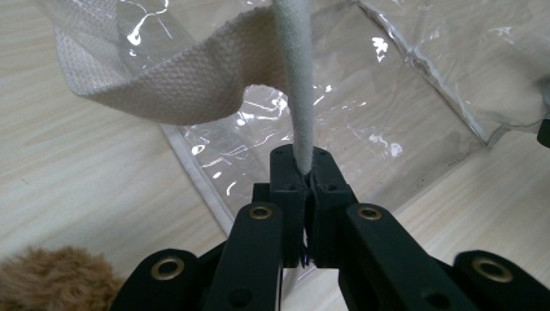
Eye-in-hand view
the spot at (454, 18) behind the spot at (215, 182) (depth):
4.6 inches
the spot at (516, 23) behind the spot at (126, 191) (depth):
5.7 inches
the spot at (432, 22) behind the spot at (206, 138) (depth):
3.8 inches
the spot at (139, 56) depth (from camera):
9.3 inches
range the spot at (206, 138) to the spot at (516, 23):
15.6 inches
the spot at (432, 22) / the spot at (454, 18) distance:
1.3 inches
